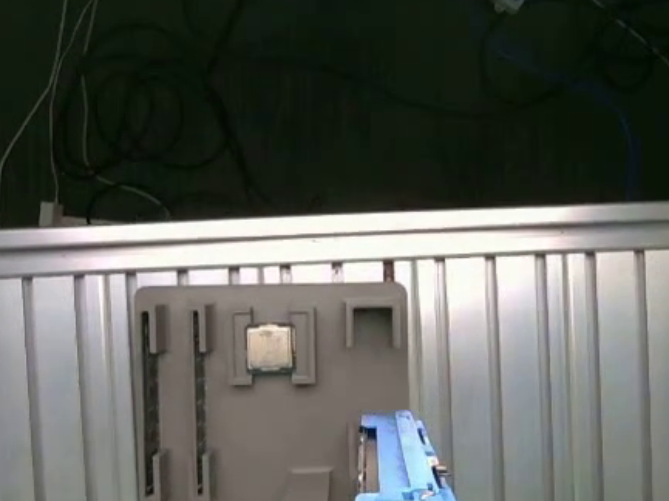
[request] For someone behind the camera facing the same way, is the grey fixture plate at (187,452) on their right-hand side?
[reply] no
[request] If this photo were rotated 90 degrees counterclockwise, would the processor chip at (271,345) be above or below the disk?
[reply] below
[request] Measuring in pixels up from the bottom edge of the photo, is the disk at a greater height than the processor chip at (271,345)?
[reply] no
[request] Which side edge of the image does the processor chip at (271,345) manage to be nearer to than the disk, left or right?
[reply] left
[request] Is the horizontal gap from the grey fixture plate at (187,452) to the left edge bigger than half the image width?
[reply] no
